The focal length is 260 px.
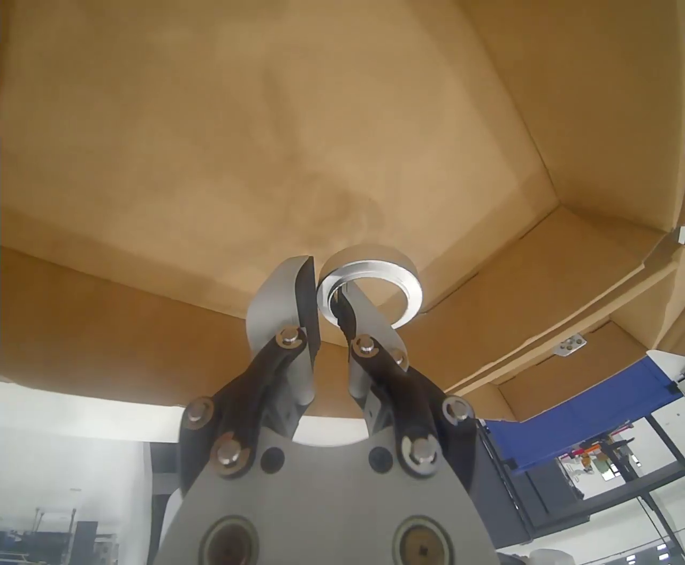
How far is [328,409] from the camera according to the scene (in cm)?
18.9

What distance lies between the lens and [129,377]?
0.401 feet

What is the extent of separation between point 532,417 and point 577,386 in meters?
0.082

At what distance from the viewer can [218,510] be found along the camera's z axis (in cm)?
5.0

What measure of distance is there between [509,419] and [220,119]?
510 mm

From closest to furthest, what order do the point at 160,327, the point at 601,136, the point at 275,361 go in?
the point at 275,361 → the point at 601,136 → the point at 160,327

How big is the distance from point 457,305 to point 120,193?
0.746ft

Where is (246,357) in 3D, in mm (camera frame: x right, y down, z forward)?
(-57, 50, 170)

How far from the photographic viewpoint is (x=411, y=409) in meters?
0.069

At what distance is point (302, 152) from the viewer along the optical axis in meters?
0.118

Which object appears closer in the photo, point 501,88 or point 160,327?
point 501,88

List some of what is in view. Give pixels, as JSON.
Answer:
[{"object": "silver ring", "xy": [374, 256]}]

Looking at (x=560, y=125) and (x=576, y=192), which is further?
(x=576, y=192)

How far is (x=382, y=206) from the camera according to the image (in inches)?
5.81

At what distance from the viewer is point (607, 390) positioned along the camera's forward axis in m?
0.819

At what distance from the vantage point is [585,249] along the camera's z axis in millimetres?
154

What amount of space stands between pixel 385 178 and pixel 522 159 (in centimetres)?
8.7

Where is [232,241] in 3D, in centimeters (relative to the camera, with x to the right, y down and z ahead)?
(-5.5, -2.2, 14.0)
